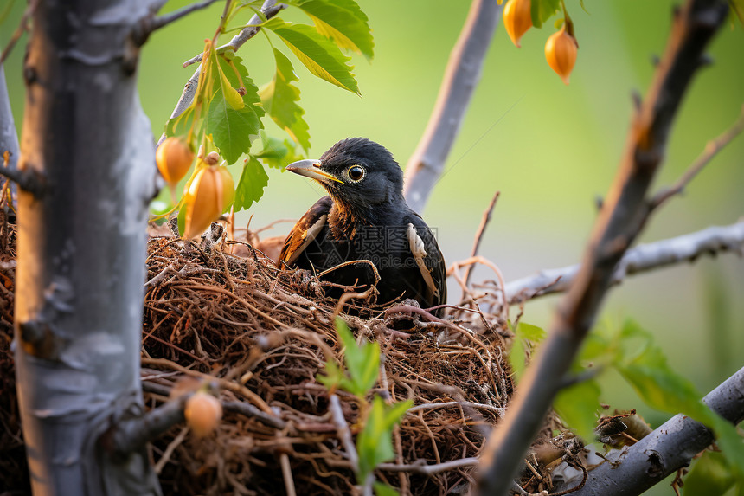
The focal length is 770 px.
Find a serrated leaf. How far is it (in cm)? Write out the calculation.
Location: (285, 101)
Edges: (274, 48), (305, 152)
Apparent span = sqrt((305 - 274)^2 + (152 - 48)^2) = 109 px
Actual span ≈ 6.2 cm
Depth = focal length * actual span / apparent span = 770 * 6.2 / 109 = 43.8 cm
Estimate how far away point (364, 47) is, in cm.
37.9
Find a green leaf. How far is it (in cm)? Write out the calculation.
Location: (225, 113)
Edges: (227, 61), (236, 161)
Apparent span = sqrt((236 - 227)^2 + (161 - 61)^2) = 100 px
Actual span ≈ 5.0 cm
Depth = focal length * actual span / apparent span = 770 * 5.0 / 100 = 38.5 cm
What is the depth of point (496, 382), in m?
0.424
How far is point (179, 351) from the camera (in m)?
0.358
